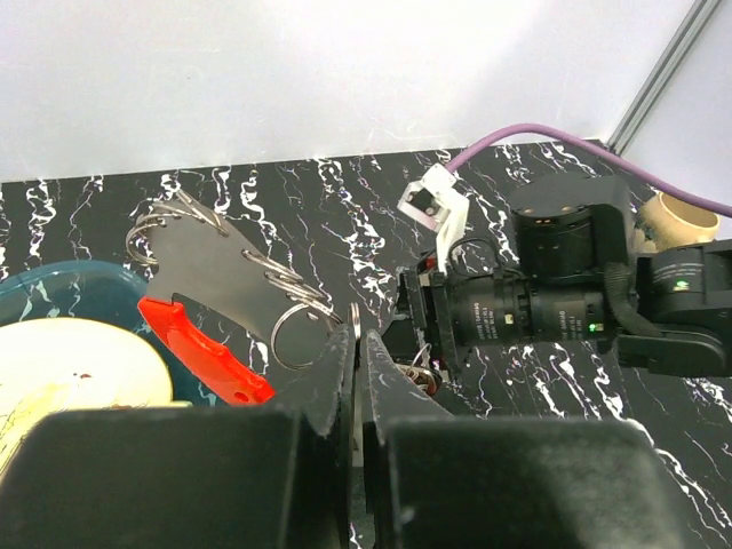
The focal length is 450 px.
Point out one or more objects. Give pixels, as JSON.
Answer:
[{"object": "keyring", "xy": [300, 332]}]

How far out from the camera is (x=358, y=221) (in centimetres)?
63.9

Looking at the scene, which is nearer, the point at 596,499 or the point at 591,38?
the point at 596,499

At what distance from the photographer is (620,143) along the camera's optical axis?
36.23 inches

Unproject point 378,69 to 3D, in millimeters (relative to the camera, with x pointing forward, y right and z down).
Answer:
(647, 15, -305)

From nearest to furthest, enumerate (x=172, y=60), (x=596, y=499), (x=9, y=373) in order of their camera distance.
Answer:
(x=596, y=499)
(x=9, y=373)
(x=172, y=60)

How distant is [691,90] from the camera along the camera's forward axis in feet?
2.586

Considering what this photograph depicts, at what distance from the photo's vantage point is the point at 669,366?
0.875ft

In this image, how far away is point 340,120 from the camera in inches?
27.23

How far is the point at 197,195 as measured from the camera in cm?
62.7

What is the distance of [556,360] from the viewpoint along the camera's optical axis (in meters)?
0.523

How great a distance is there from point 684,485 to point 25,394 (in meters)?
0.622

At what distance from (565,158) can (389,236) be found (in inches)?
17.51

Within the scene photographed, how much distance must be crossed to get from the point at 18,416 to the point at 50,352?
57 millimetres

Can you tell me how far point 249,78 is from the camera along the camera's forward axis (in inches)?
23.46

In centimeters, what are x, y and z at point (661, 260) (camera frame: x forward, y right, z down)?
(29.9, 19.9, -1.3)

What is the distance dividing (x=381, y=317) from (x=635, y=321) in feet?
0.981

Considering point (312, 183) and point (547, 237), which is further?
point (312, 183)
